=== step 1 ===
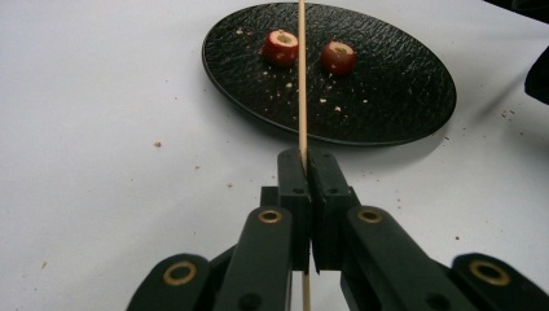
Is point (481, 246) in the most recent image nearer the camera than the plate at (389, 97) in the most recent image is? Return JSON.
{"value": true}
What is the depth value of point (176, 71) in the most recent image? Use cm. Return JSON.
{"value_cm": 23.4}
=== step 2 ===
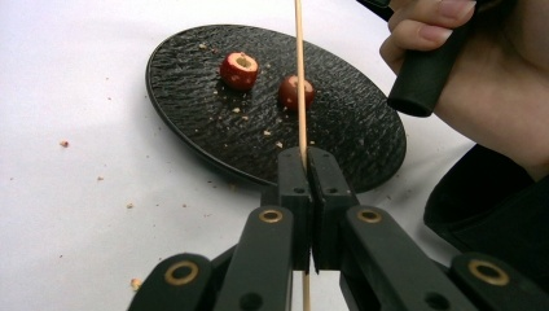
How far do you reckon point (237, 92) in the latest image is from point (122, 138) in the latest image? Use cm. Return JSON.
{"value_cm": 9.1}
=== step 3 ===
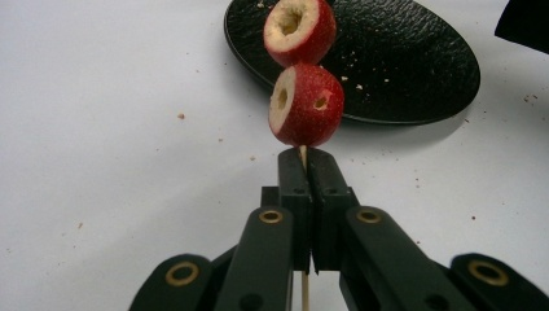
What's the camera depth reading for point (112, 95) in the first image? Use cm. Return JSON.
{"value_cm": 20.7}
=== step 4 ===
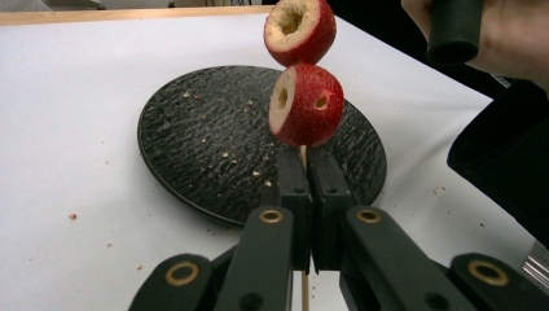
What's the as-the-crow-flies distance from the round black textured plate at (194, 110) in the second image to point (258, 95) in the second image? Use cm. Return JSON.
{"value_cm": 6.3}
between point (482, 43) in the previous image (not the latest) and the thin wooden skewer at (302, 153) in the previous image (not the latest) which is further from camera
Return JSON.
{"value": "point (482, 43) in the previous image (not the latest)"}
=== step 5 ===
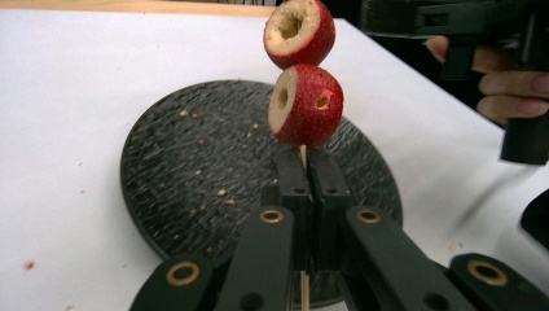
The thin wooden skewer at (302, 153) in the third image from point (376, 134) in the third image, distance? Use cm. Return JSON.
{"value_cm": 11.3}
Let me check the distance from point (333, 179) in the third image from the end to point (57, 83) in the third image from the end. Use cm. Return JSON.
{"value_cm": 20.2}
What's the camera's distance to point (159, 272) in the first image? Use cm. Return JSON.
{"value_cm": 5.7}
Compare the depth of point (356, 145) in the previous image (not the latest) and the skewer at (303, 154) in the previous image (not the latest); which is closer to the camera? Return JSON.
{"value": "skewer at (303, 154) in the previous image (not the latest)"}
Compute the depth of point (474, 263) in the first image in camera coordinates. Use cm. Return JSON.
{"value_cm": 5.8}
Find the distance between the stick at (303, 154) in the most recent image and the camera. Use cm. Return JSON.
{"value_cm": 10.6}
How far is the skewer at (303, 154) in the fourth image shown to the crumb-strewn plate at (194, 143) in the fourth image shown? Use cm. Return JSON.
{"value_cm": 14.1}
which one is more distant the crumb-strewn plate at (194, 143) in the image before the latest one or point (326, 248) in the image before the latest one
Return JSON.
{"value": "crumb-strewn plate at (194, 143) in the image before the latest one"}
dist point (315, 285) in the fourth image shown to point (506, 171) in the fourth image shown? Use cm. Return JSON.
{"value_cm": 13.2}
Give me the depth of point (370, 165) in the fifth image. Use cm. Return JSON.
{"value_cm": 24.6}
